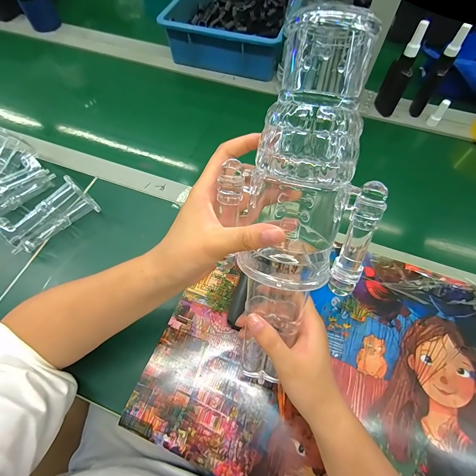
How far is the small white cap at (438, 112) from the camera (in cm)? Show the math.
Edge pixels: (448, 99), (429, 126)
Physical span ≈ 6.5 cm
Span in pixels = √((448 − 429)² + (126 − 99)²) = 33 px
Focal length ≈ 280 px
Depth = focal length × physical span / span in pixels = 280 × 6.5 / 33 = 55.2 cm
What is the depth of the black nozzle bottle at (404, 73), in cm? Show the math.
Edge pixels: (424, 19), (380, 114)
Physical span ≈ 19.6 cm
Span in pixels = √((424 − 380)² + (114 − 19)²) = 105 px
Depth = focal length × physical span / span in pixels = 280 × 19.6 / 105 = 52.3 cm
